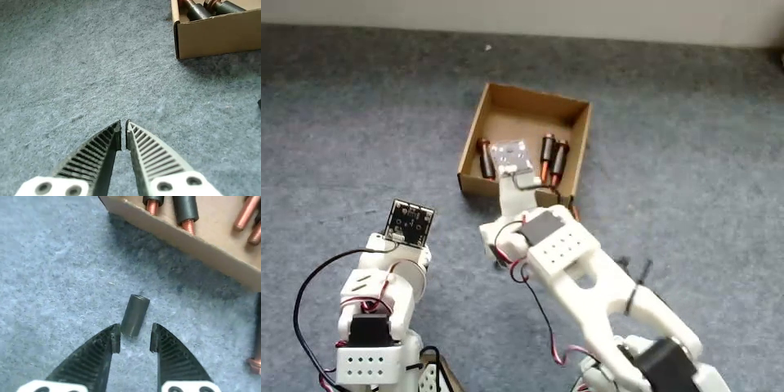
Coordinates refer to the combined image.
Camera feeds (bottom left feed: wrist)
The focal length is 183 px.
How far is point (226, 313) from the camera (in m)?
0.160
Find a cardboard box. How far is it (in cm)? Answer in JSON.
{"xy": [191, 243], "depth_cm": 12.8}
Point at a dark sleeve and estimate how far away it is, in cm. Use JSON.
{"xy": [134, 315], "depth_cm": 15.6}
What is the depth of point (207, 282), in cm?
16.2
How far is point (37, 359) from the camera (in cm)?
18.7
